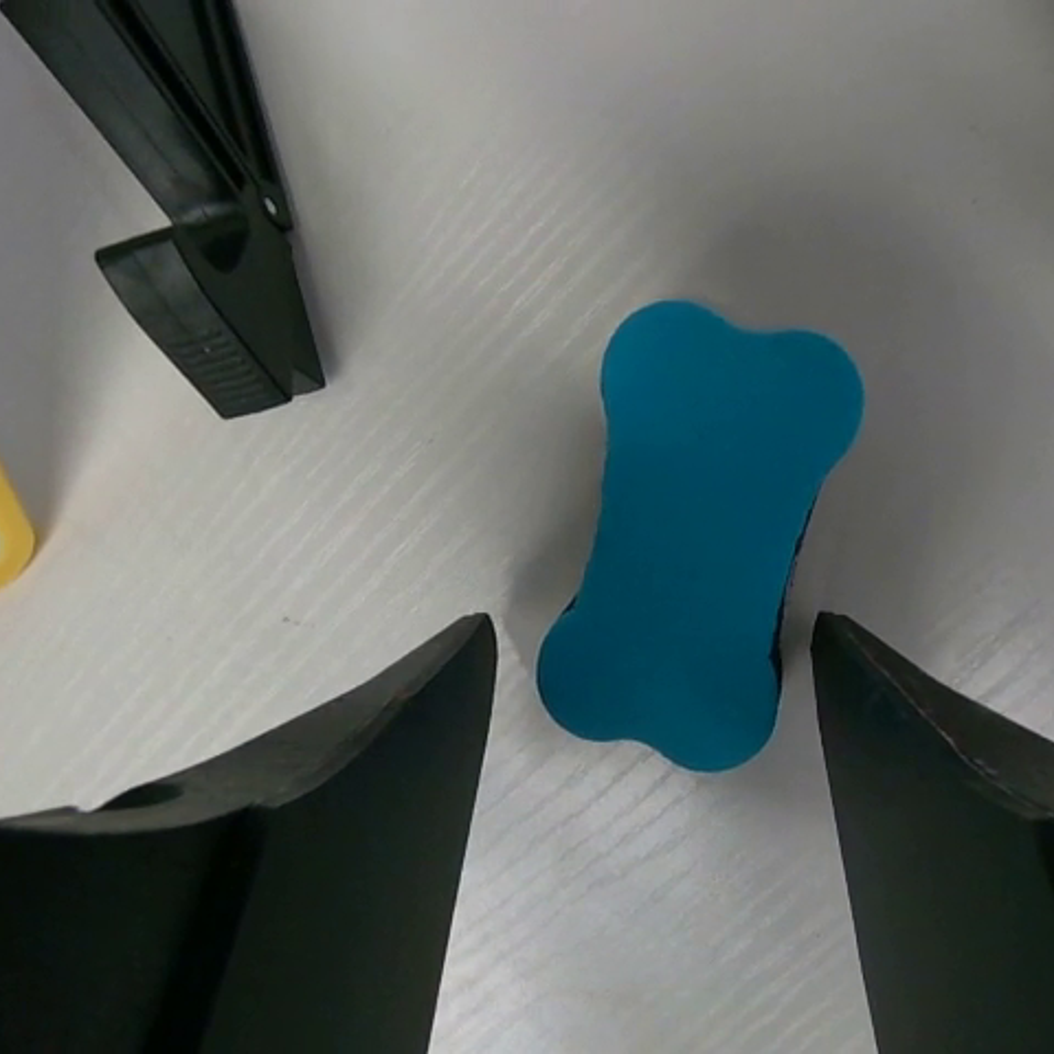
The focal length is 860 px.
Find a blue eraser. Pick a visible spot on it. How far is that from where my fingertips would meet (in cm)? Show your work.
Where the fingertips would meet: pixel (649, 640), depth: about 14.9 cm
Blue eraser: pixel (730, 422), depth: about 12.8 cm
Ahead = object depth - fingertip depth = 12.8 - 14.9 = -2.1 cm
Right of the fingertips: about 1.2 cm
Down from the fingertips: about -3.5 cm
Distance = sqrt(ahead^2 + right^2 + down^2) = sqrt((-2.1)^2 + 1.2^2 + (-3.5)^2) = 4.3 cm
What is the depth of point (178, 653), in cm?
17.1
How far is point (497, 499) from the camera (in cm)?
15.7
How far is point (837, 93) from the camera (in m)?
0.139
